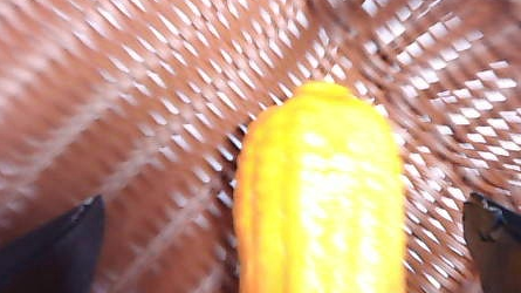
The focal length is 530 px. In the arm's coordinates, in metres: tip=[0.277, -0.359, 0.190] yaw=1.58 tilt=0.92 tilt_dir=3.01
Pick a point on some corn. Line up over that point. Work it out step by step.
Corn: pixel (321, 234)
Where the gripper would land: (286, 213)
Error right in the image ≈ 0.006 m
Error up in the image ≈ -0.008 m
Image right, in the arm's axes = (cos(yaw), sin(yaw)) = (cos(1.58), sin(1.58)) = (-0.009, 1.000)
Image up, in the arm's axes = (-sin(yaw), cos(yaw)) = (-1.000, -0.009)
Move = error right * image right + error up * image up = 0.006 * (-0.009, 1.000) + (-0.008) * (-1.000, -0.009) = (0.008, 0.006) m
Goal = tip + move = (0.277, -0.359) + (0.008, 0.006) = (0.285, -0.353) m
Length of the move = sqrt(0.008^2 + 0.006^2) = 0.010 m
Lined up before the move (within 0.02 m)? 0.010 < 0.02, so yes
